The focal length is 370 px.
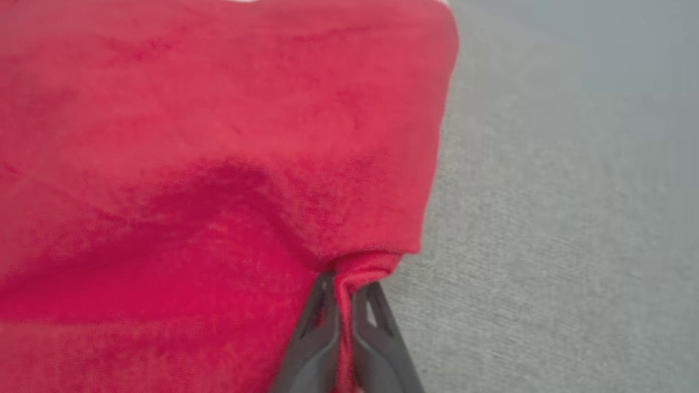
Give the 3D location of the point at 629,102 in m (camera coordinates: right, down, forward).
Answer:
(0.175, -0.058, 0.240)

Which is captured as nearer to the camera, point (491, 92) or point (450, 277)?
point (450, 277)

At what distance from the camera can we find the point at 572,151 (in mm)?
194

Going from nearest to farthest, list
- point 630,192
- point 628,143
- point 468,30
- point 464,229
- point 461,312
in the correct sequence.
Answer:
point 461,312, point 464,229, point 630,192, point 628,143, point 468,30

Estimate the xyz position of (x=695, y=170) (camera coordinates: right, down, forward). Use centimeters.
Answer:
(20.0, -1.5, 21.6)

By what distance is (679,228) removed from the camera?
183 millimetres

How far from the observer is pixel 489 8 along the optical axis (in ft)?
0.894

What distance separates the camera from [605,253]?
0.160 metres

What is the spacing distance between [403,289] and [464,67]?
14.3 centimetres

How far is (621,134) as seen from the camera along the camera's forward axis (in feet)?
0.705

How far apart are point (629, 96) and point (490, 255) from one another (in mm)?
180

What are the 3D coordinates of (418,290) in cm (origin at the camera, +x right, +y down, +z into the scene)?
(2.4, 3.3, 12.9)

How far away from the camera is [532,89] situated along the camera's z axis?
0.719 ft

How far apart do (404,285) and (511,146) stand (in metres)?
0.098

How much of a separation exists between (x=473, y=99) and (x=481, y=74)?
0.026 meters

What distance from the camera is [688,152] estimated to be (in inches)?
8.87

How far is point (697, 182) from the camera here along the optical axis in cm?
21.0

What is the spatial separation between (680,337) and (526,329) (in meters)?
0.077

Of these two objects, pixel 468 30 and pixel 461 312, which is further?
pixel 468 30

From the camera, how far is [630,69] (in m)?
0.272

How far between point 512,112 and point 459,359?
0.448 feet

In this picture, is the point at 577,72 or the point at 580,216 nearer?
the point at 580,216

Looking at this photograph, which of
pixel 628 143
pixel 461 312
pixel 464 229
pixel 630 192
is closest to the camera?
pixel 461 312
